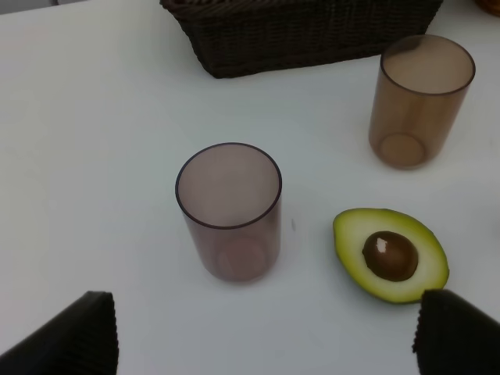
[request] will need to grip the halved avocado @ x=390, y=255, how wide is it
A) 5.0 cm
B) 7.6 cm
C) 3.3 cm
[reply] B) 7.6 cm
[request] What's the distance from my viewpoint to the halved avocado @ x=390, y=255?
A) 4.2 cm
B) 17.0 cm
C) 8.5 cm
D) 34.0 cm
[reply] D) 34.0 cm
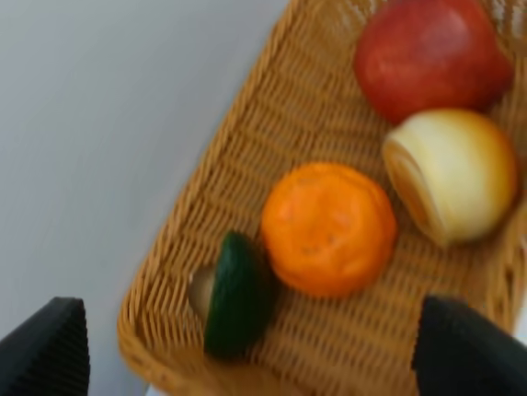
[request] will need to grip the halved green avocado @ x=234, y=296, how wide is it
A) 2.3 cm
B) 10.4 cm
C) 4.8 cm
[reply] C) 4.8 cm
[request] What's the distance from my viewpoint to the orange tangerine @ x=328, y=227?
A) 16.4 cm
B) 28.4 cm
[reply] B) 28.4 cm
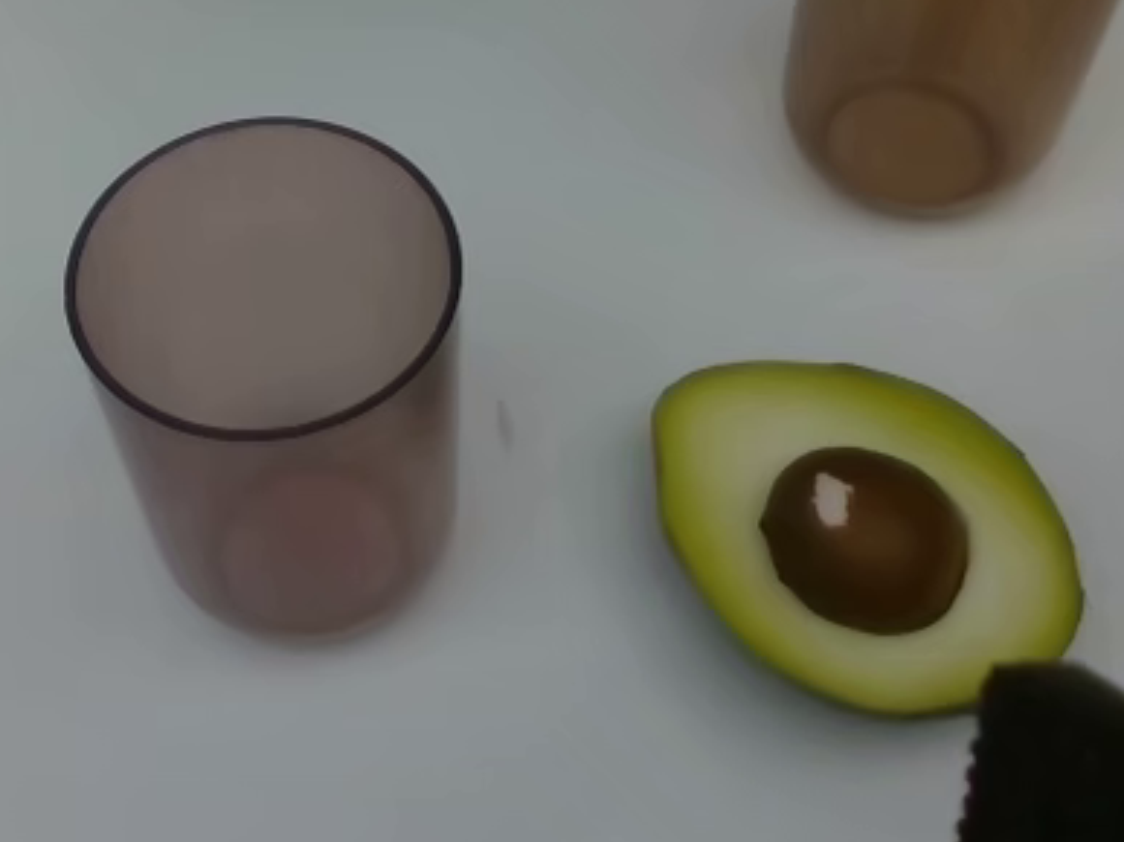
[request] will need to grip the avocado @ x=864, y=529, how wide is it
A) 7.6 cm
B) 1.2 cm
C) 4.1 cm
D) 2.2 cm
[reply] A) 7.6 cm
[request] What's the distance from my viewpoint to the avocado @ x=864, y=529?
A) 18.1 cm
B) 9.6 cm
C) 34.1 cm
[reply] C) 34.1 cm
